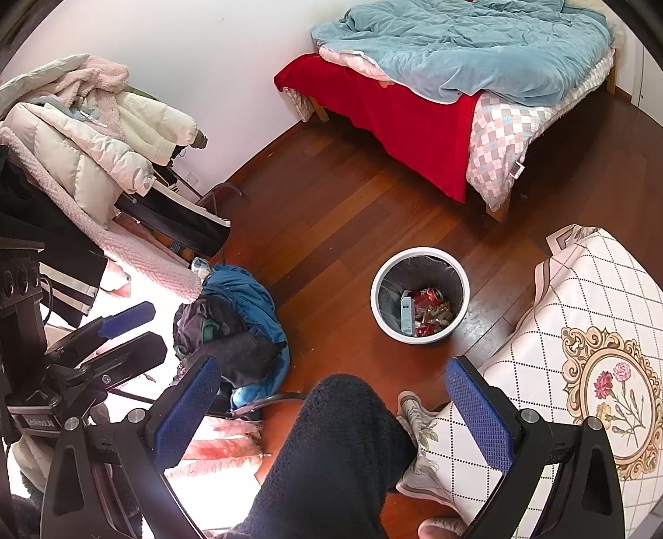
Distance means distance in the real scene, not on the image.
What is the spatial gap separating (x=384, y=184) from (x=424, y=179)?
7.48 inches

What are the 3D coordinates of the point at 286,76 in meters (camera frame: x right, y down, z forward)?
(-0.284, -1.217, 1.369)

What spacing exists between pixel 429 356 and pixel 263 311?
599mm

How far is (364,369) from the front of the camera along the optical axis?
2.816 ft

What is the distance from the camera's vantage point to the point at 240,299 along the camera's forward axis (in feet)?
3.17

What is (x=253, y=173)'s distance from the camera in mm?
1735

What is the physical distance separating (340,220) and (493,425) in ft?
3.84

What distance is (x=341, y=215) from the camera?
1.22 meters

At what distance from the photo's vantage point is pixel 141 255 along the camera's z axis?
2.025 feet

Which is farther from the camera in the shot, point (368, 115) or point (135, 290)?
point (368, 115)

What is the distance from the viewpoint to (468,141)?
0.68m

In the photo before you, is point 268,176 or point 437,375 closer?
point 437,375

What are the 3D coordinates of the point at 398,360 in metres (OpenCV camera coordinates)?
(0.219, 0.296, 0.827)

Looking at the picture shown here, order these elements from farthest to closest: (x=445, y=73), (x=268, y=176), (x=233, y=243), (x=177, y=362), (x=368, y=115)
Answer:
1. (x=268, y=176)
2. (x=233, y=243)
3. (x=368, y=115)
4. (x=177, y=362)
5. (x=445, y=73)

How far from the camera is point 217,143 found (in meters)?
1.54

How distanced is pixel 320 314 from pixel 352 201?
1.783 ft

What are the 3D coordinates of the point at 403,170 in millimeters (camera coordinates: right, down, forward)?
(341, -473, 1196)

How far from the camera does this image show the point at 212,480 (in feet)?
1.99

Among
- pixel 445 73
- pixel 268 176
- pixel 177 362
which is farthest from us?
pixel 268 176

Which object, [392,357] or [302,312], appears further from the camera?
[302,312]

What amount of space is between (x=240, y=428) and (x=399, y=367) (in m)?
0.61

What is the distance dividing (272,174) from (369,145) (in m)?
0.64

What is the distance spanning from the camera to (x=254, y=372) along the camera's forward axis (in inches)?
31.00
